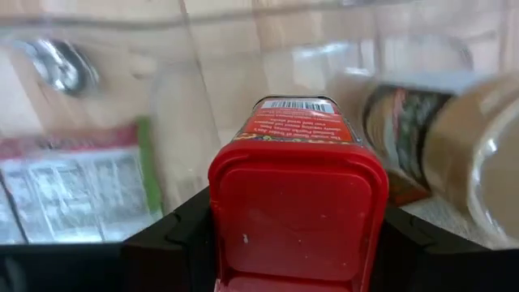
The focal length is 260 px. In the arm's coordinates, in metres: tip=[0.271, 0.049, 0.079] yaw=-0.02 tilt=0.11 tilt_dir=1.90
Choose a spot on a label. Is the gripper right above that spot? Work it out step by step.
Label: pixel (422, 129)
Where the gripper would land: (285, 192)
Offset right in the picture ≈ 0.056 m
Offset up in the picture ≈ 0.025 m
Picture right, in the arm's axes = (cos(yaw), sin(yaw)) = (cos(-0.02), sin(-0.02)) = (1.000, -0.020)
Picture up, in the arm's axes = (-sin(yaw), cos(yaw)) = (0.020, 1.000)
Move = offset right × picture right + offset up × picture up = 0.056 × (1.000, -0.020) + 0.025 × (0.020, 1.000) = (0.057, 0.024) m
Target = tip + move = (0.271, 0.049) + (0.057, 0.024) = (0.328, 0.073) m
Distance to move = √(0.057² + 0.024²) = 0.062 m
Lined up (within 0.02 m)? 0.062 ≥ 0.02, so no
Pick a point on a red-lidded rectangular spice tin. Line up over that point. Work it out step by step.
Red-lidded rectangular spice tin: pixel (299, 175)
Where the gripper would land: (285, 192)
Offset right in the picture ≈ 0.001 m
Offset up in the picture ≈ 0.022 m
Picture right, in the arm's axes = (cos(yaw), sin(yaw)) = (cos(-0.02), sin(-0.02)) = (1.000, -0.020)
Picture up, in the arm's axes = (-sin(yaw), cos(yaw)) = (0.020, 1.000)
Move = offset right × picture right + offset up × picture up = 0.001 × (1.000, -0.020) + 0.022 × (0.020, 1.000) = (0.001, 0.022) m
Target = tip + move = (0.271, 0.049) + (0.001, 0.022) = (0.272, 0.071) m
Distance to move = √(0.001² + 0.022²) = 0.022 m
Lined up before the move (within 0.02 m)? 0.022 ≥ 0.02, so no
